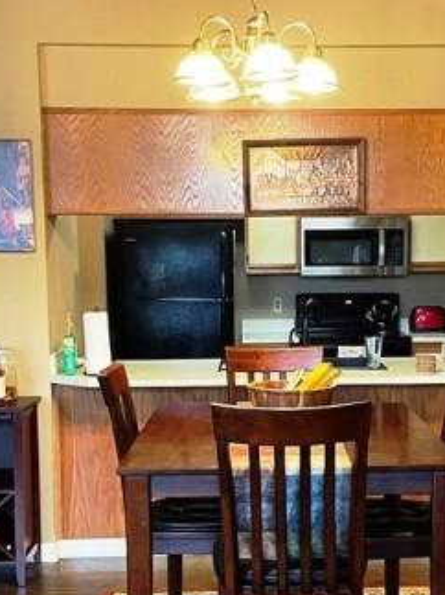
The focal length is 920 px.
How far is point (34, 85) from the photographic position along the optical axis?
4.33m

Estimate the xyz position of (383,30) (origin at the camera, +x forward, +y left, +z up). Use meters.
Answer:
(4.28, -0.74, 1.20)

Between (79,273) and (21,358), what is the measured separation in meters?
1.07

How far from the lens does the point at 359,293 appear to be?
6.32m

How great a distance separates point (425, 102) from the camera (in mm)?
4325

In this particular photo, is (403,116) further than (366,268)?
No

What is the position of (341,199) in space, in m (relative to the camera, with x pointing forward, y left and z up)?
(4.41, -0.57, 0.45)

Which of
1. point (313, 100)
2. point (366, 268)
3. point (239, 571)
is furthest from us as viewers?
point (366, 268)

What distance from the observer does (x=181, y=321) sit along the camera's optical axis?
613 centimetres

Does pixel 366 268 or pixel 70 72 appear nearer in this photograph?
pixel 70 72

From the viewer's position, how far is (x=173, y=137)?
173 inches

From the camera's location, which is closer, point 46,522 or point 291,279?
point 46,522

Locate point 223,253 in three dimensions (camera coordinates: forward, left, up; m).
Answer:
(6.09, -0.01, 0.28)

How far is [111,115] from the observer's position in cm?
438

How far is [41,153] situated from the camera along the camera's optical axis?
14.3 feet

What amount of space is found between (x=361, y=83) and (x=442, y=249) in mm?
2168

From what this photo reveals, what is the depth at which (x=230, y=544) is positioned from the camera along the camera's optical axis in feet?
7.31

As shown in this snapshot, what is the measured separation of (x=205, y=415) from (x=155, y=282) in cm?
287

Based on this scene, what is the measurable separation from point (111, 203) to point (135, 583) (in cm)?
236

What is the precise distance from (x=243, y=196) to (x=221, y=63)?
1.39m

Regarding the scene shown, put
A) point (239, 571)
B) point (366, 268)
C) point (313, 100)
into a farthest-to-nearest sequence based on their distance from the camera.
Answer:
point (366, 268) > point (313, 100) > point (239, 571)

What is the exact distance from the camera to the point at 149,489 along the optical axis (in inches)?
94.1

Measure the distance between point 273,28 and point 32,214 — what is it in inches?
53.9
